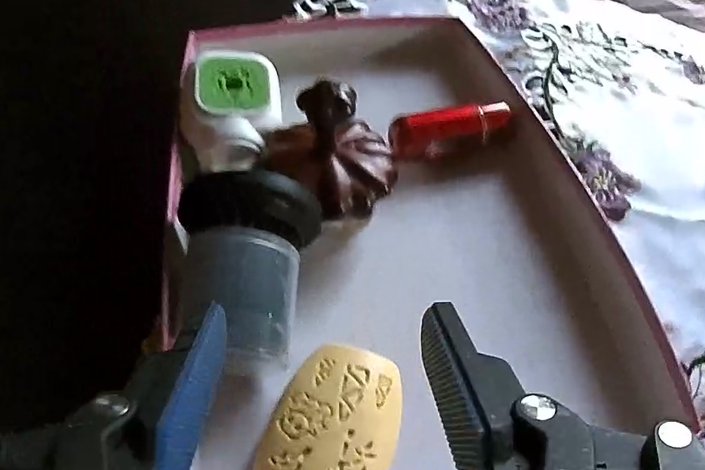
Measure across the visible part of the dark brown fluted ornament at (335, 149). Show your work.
Actual span ≈ 4.8 cm
Endpoints: (305, 124), (389, 193)
Apparent span = √((389 - 305)² + (193 - 124)²) = 109 px
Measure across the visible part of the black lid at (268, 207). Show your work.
Actual span ≈ 5.4 cm
Endpoints: (180, 195), (321, 215)
Apparent span = √((321 - 180)² + (215 - 195)²) = 142 px
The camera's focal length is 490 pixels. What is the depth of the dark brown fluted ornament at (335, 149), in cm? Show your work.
Distance from the camera = focal length × actual span / apparent span = 490 × 4.8 / 109 = 21.6 cm
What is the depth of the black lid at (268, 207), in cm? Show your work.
Distance from the camera = focal length × actual span / apparent span = 490 × 5.4 / 142 = 18.6 cm
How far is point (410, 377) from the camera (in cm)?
17.7
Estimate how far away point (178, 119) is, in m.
0.234
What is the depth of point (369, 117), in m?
0.284
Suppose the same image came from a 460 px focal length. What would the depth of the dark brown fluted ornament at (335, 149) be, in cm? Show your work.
Distance from the camera = focal length × actual span / apparent span = 460 × 4.8 / 109 = 20.3 cm
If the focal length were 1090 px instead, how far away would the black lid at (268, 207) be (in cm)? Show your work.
Distance from the camera = focal length × actual span / apparent span = 1090 × 5.4 / 142 = 41.5 cm
